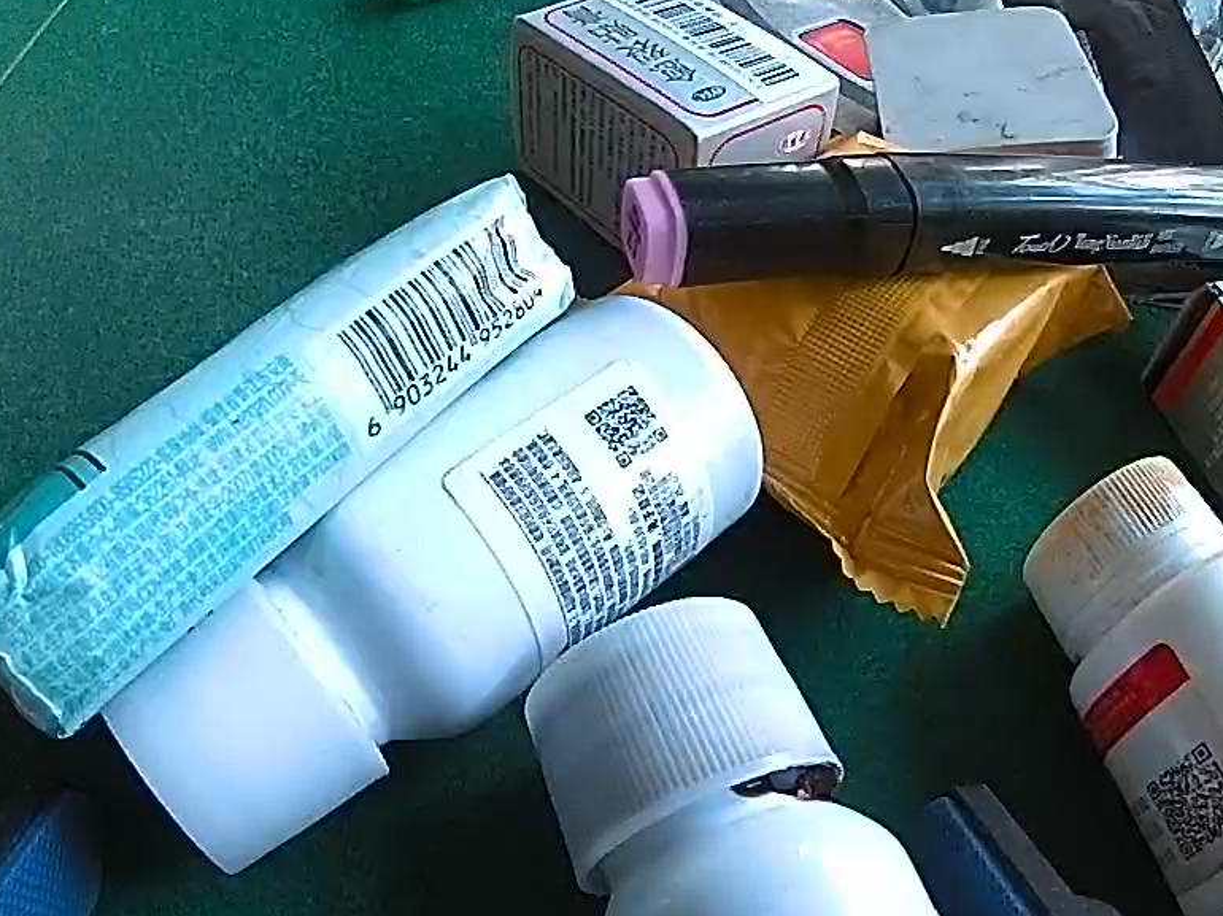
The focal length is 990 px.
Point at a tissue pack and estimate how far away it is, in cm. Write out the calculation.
Position in the image: (266, 450)
Edge pixels: (197, 364), (326, 514)
Size in the image = sqrt((326 - 197)**2 + (514 - 364)**2) = 198 px
True size ~ 2.0 cm
Distance = focal length * true size / size in the image = 990 * 2.0 / 198 = 10.0 cm
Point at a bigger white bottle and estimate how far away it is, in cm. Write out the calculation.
Position in the image: (456, 577)
Edge pixels: (361, 484), (529, 686)
Size in the image = sqrt((529 - 361)**2 + (686 - 484)**2) = 263 px
True size ~ 2.8 cm
Distance = focal length * true size / size in the image = 990 * 2.8 / 263 = 10.5 cm
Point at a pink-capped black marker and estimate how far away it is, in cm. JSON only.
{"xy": [980, 219], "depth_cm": 12.0}
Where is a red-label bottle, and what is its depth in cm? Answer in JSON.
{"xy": [1203, 688], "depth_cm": 9.4}
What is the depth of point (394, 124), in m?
0.194
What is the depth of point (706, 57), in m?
0.146
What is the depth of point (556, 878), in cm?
11.5
